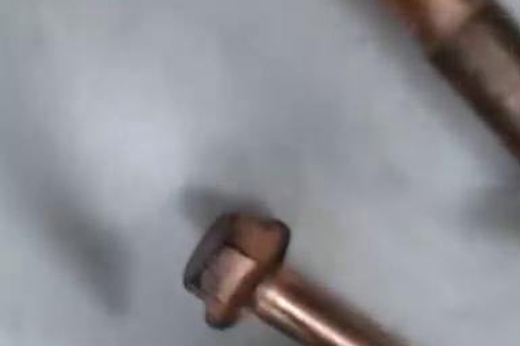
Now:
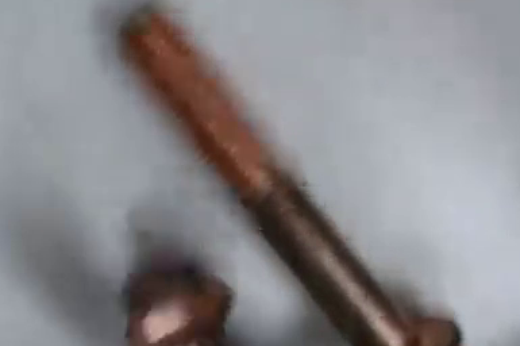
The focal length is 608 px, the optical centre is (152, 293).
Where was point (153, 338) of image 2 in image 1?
moved
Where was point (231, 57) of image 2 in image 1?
out of view
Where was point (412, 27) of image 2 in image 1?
out of view
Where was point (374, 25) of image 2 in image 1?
out of view
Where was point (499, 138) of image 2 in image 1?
out of view
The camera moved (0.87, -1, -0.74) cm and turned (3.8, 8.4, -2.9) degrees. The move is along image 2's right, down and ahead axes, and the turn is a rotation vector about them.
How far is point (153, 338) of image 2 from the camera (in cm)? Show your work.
In image 1: it moved, so can't triangulate
Depth: about 10.5 cm
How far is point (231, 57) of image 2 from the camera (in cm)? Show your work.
In image 1: out of view, so can't triangulate
Depth: about 9.4 cm
